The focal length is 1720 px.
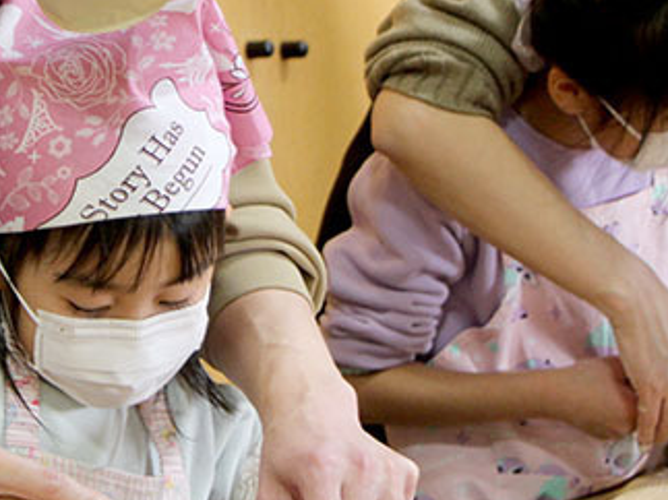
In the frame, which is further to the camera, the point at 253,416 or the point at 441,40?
the point at 441,40

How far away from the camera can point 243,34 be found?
2.73 m

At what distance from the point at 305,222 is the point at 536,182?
1.13m

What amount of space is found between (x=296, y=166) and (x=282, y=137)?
66mm

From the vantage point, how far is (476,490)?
2.04 meters

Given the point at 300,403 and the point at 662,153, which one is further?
the point at 662,153

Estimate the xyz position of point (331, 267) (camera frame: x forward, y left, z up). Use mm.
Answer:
(2058, 3, -21)

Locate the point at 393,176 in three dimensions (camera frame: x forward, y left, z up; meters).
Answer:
(2.03, -0.07, 0.09)

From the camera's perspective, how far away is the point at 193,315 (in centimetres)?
132

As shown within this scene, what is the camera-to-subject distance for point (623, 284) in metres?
1.90

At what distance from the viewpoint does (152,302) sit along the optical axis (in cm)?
131

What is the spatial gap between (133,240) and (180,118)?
0.10 m

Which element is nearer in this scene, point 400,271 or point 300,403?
point 300,403

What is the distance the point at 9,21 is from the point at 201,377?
1.16 ft

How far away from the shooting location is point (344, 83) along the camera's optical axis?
304 cm

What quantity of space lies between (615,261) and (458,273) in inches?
7.6

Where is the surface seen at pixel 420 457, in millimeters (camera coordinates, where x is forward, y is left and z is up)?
(2047, -100, -243)

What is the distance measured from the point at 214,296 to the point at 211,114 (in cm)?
17

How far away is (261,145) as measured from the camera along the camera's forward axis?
4.84 ft

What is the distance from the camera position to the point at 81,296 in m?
1.30

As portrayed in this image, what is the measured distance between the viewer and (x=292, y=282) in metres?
1.44
